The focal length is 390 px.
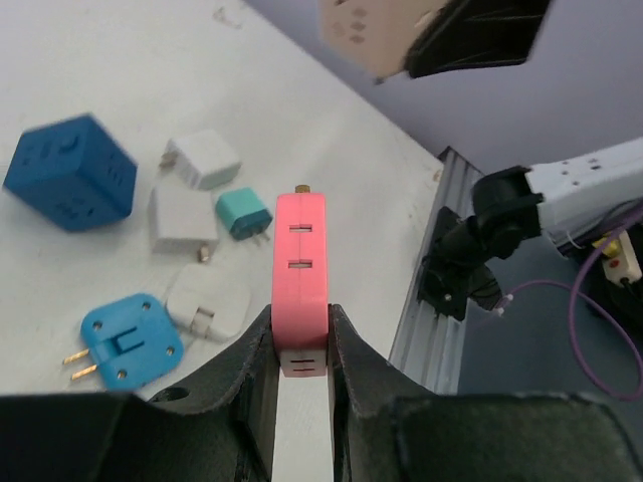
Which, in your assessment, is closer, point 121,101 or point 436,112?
point 121,101

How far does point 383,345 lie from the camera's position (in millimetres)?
421

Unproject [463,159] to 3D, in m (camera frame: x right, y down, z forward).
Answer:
(0.270, -0.169, 0.778)

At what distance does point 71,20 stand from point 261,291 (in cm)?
38.4

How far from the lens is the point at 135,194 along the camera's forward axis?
365mm

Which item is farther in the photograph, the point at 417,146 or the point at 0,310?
the point at 417,146

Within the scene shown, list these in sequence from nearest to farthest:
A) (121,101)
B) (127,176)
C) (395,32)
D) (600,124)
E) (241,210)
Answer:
(395,32) → (127,176) → (241,210) → (121,101) → (600,124)

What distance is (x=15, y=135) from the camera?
33.6 cm

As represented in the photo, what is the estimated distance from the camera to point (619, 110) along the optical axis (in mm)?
631

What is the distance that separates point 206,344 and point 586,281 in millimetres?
725

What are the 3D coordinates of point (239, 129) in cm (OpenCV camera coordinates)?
(-11.1, -14.5, 49.0)

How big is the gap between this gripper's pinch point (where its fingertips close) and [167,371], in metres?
0.188

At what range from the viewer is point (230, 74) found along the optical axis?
0.542 metres

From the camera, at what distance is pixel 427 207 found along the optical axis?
0.621 m

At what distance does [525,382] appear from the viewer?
0.502 m

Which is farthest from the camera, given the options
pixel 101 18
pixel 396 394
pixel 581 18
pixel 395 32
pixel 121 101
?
pixel 581 18

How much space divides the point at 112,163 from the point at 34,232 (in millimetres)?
82

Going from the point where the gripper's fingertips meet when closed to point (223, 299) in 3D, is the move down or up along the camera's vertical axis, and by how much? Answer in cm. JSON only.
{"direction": "down", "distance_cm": 2.3}

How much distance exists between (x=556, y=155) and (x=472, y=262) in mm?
357

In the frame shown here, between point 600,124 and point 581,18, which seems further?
point 600,124

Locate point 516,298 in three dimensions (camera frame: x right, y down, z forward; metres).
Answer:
(0.289, 0.084, 0.597)

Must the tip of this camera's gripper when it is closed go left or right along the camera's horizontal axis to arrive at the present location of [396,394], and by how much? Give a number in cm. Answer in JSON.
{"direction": "right", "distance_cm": 2.0}

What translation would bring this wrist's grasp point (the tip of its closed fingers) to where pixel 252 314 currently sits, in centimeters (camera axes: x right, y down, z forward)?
(-6.1, 4.0, 21.2)

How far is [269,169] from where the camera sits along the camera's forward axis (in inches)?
18.83

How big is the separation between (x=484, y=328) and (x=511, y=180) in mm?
198

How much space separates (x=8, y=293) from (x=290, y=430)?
0.232 meters

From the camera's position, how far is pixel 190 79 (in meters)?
0.492
